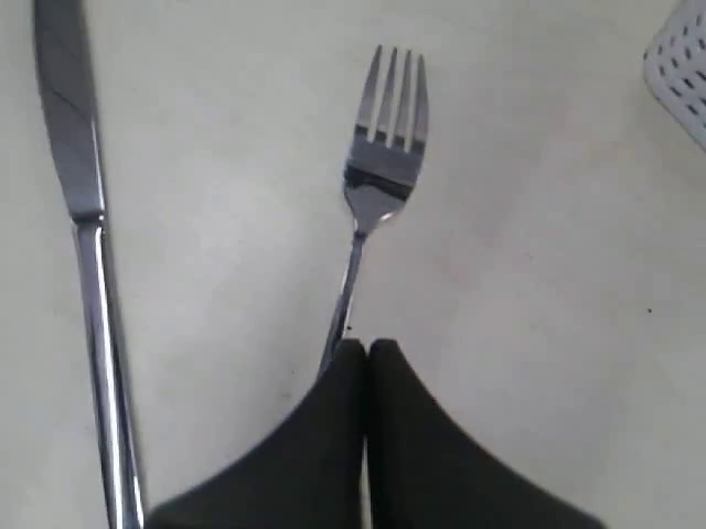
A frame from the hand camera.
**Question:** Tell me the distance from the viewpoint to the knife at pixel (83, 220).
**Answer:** Approximately 7.5 inches.

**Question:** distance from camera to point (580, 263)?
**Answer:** Approximately 8.3 inches.

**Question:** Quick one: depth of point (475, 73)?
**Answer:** Approximately 8.4 inches.

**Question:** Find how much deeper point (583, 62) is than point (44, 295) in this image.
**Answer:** Approximately 1.2 inches.

